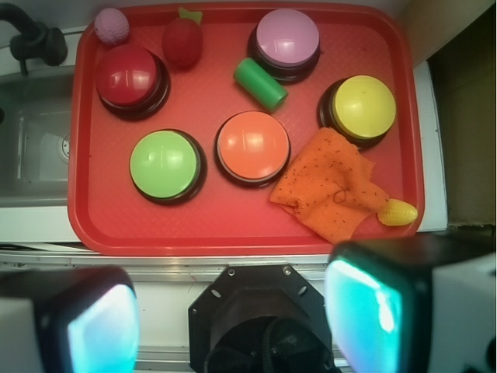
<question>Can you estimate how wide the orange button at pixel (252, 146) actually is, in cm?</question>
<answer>From the image, the width of the orange button at pixel (252, 146) is estimated at 8.0 cm.</answer>
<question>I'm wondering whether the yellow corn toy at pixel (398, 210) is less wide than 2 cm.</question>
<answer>No</answer>
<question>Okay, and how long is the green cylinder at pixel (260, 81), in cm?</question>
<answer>The longest visible dimension of the green cylinder at pixel (260, 81) is 6.5 cm.</answer>
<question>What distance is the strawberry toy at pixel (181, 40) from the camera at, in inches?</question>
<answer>Relative to the camera, the strawberry toy at pixel (181, 40) sits at a depth of 11.1 in.</answer>
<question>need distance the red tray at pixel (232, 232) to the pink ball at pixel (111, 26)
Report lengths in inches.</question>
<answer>The pink ball at pixel (111, 26) lies at a distance from the red tray at pixel (232, 232) of about 11.1 in.</answer>
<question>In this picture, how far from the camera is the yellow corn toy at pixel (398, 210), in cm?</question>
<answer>The camera sees the yellow corn toy at pixel (398, 210) at a depth of 27.8 cm.</answer>
